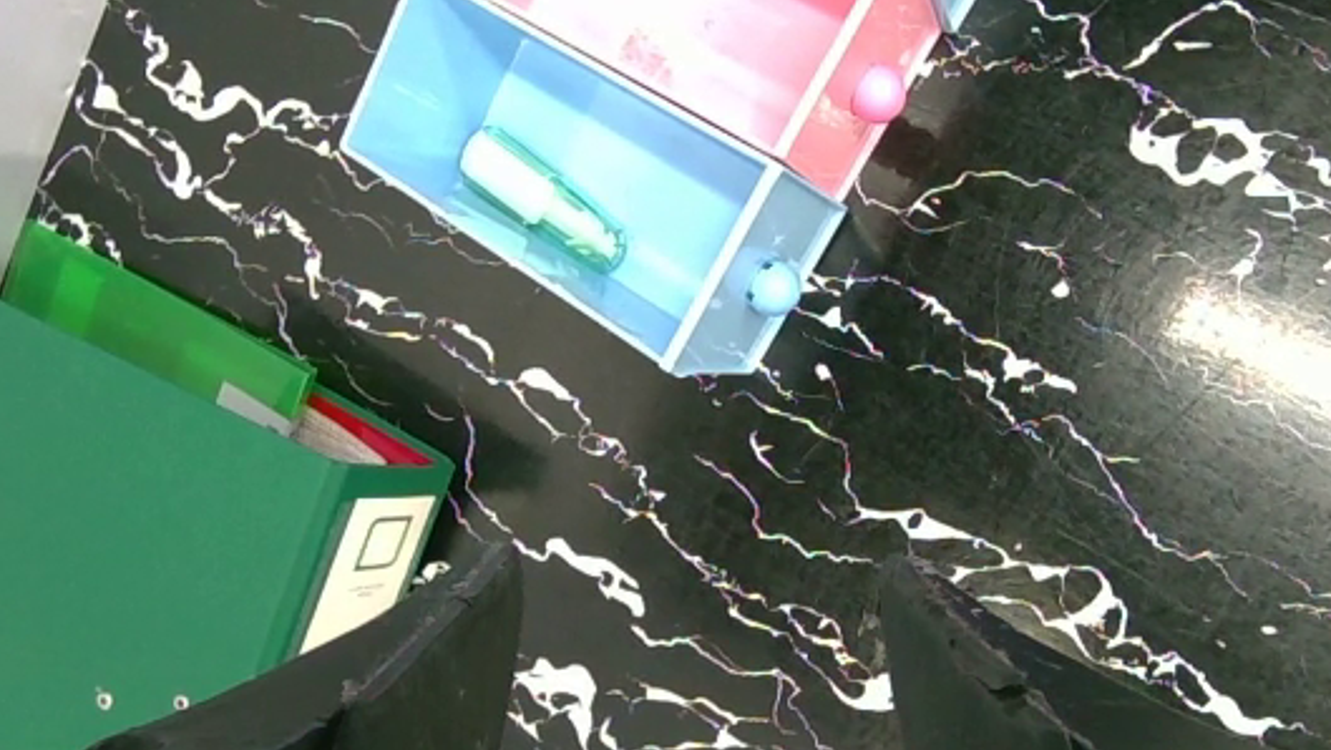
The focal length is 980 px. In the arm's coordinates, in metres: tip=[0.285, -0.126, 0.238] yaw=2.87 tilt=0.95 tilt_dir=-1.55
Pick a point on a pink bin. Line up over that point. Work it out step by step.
Pink bin: pixel (756, 3)
Going straight down, the gripper lands at: (934, 517)
Offset right in the picture ≈ -0.067 m
Offset up in the picture ≈ 0.197 m
Picture right, in the arm's axes = (cos(yaw), sin(yaw)) = (cos(2.87), sin(2.87)) = (-0.963, 0.268)
Picture up, in the arm's axes = (-sin(yaw), cos(yaw)) = (-0.268, -0.963)
Move = offset right × picture right + offset up × picture up = -0.067 × (-0.963, 0.268) + 0.197 × (-0.268, -0.963) = (0.012, -0.208) m
Goal = tip + move = (0.285, -0.126) + (0.012, -0.208) = (0.297, -0.334) m
Length of the move = √(0.012² + (-0.208)²) = 0.208 m
Lined up to begin with (within 0.02 m)? 0.208 ≥ 0.02, so no
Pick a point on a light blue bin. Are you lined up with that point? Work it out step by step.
Light blue bin: pixel (449, 71)
Going straight down, the gripper lands at: (934, 517)
Offset right in the picture ≈ -0.187 m
Offset up in the picture ≈ 0.175 m
Picture right, in the arm's axes = (cos(yaw), sin(yaw)) = (cos(2.87), sin(2.87)) = (-0.963, 0.268)
Picture up, in the arm's axes = (-sin(yaw), cos(yaw)) = (-0.268, -0.963)
Move = offset right × picture right + offset up × picture up = -0.187 × (-0.963, 0.268) + 0.175 × (-0.268, -0.963) = (0.133, -0.219) m
Goal = tip + move = (0.285, -0.126) + (0.133, -0.219) = (0.418, -0.345) m
Length of the move = √(0.133² + (-0.219)²) = 0.256 m
Lined up (within 0.02 m)? 0.256 ≥ 0.02, so no
